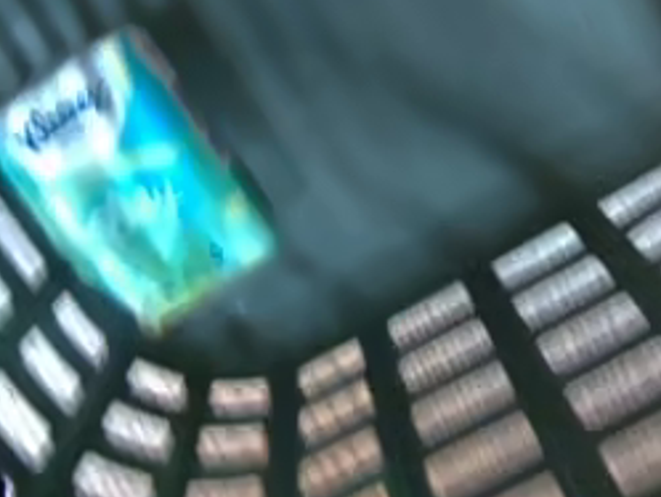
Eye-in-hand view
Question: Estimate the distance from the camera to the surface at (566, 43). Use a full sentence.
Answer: The estimated depth of the surface at (566, 43) from the camera is 25.2 cm.

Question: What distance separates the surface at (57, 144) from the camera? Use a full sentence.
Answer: The range from the camera to the surface at (57, 144) is 23.6 cm.

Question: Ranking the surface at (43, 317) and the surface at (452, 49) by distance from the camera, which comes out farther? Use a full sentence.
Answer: For the surface at (43, 317) versus the surface at (452, 49), the deeper object is the surface at (452, 49).

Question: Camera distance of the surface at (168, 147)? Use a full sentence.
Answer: Measured from the camera, the surface at (168, 147) is 23.8 cm away.

